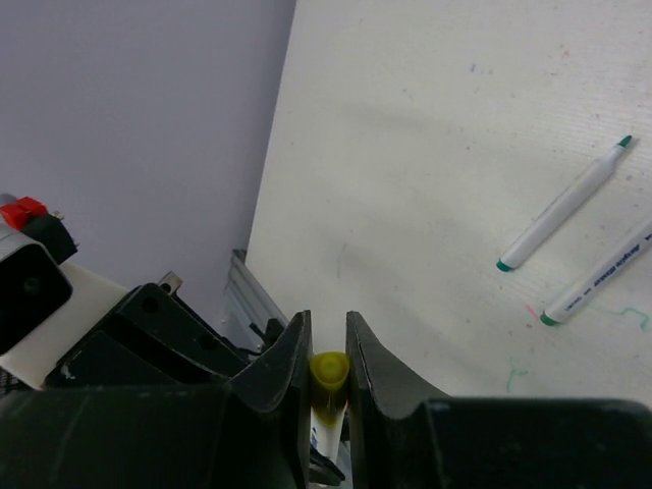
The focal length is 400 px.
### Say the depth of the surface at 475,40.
approximately 31.5 cm

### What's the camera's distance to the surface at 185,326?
approximately 18.9 cm

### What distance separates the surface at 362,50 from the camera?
approximately 43.6 cm

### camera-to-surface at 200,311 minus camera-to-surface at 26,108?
approximately 26.1 cm

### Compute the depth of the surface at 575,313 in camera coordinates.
approximately 25.1 cm

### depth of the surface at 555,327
approximately 26.0 cm

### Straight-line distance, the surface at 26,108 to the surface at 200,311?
approximately 41.3 cm

